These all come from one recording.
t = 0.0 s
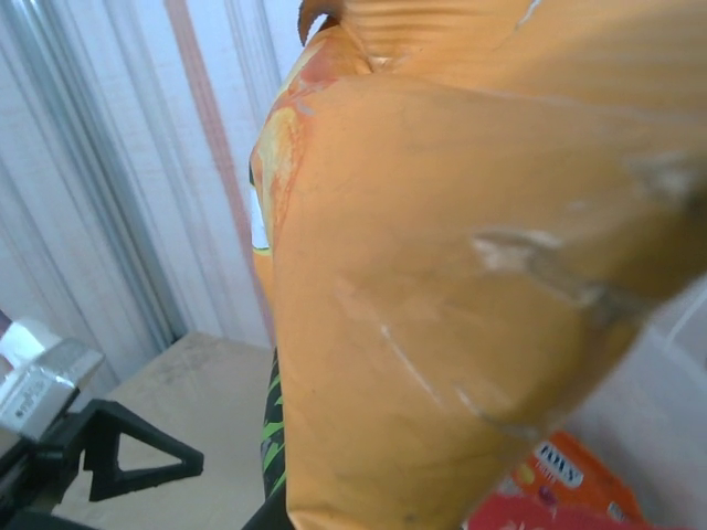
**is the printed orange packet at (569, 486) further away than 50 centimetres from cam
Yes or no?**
No.

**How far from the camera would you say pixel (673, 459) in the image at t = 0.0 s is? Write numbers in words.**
Thirty centimetres.

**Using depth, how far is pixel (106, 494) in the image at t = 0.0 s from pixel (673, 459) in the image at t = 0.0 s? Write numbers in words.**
Thirty-nine centimetres.

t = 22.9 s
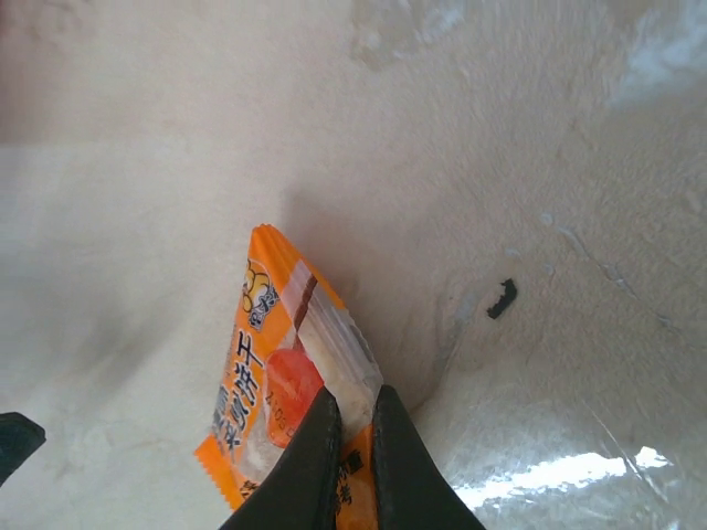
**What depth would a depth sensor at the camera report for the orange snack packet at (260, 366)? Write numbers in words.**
Eleven centimetres.

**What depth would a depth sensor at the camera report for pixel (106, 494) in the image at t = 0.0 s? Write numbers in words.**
Thirty centimetres.

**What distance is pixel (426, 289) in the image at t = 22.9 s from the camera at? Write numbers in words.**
Eleven centimetres.

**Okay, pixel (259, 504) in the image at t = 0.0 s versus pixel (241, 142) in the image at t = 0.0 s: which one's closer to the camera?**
Pixel (259, 504) in the image at t = 0.0 s.

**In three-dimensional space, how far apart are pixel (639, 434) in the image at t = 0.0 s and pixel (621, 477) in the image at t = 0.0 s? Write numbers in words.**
Five centimetres.

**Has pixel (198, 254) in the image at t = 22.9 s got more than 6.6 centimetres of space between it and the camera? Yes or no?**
Yes.

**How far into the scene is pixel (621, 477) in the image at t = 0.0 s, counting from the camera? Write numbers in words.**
Thirty-five centimetres.

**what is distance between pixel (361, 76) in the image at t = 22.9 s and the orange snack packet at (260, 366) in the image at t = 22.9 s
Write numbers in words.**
Eight centimetres.

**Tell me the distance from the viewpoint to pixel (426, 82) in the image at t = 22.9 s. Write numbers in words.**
Ten centimetres.

